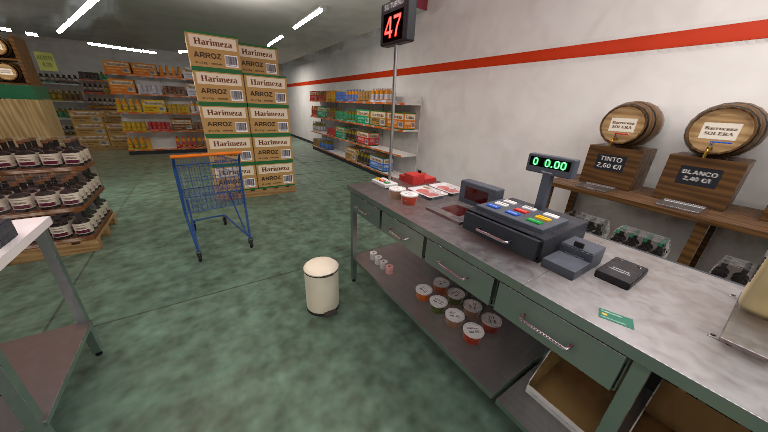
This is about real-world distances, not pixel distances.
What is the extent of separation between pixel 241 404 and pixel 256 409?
9.0 cm

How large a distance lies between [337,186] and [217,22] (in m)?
4.491

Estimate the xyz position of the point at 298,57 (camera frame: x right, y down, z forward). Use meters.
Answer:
(-3.107, -5.761, 9.837)

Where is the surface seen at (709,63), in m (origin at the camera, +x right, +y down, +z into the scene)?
(2.613, -1.224, 2.173)

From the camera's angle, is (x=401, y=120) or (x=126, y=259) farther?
(x=401, y=120)

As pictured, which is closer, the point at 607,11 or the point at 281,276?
the point at 281,276

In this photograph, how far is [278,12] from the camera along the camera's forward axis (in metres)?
4.935

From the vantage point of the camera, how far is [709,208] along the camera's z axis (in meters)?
2.021

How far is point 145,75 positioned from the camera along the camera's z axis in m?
6.615

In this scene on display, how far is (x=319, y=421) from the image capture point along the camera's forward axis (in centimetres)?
133.7

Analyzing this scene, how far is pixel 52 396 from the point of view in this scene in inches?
45.46

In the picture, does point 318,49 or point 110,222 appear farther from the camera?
point 318,49

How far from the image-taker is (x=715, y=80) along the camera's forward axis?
85.14 inches

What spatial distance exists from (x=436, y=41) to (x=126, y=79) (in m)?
7.620

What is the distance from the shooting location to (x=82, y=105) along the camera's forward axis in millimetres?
8980

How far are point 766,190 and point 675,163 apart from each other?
2.141 feet

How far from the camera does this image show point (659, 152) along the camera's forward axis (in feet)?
8.198

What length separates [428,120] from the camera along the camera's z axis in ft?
16.123

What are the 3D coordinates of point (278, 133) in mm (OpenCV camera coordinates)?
(-1663, -1301, 4267)

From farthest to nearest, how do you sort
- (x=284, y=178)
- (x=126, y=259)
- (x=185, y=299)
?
(x=284, y=178)
(x=126, y=259)
(x=185, y=299)

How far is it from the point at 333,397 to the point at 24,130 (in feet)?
19.169

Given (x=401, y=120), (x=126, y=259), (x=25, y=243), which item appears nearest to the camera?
(x=25, y=243)

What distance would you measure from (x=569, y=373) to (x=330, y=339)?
4.471 feet
